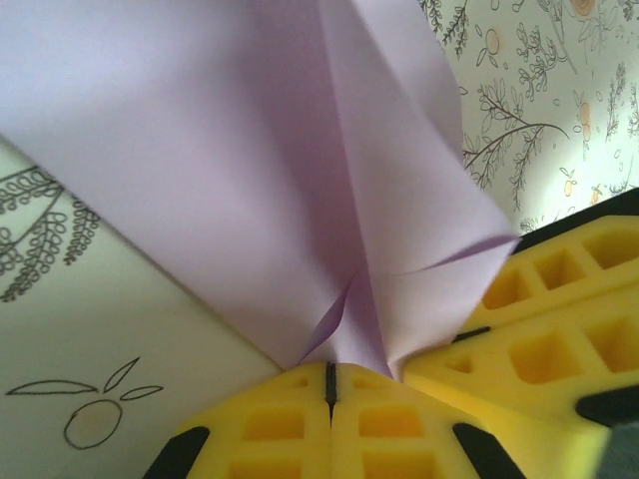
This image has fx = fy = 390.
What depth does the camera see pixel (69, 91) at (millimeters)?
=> 62 millimetres
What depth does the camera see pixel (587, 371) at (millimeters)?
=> 65 millimetres
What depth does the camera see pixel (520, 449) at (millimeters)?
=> 70 millimetres
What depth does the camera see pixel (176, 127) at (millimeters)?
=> 72 millimetres
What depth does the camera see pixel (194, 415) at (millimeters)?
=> 76 millimetres
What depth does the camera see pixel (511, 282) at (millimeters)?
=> 92 millimetres
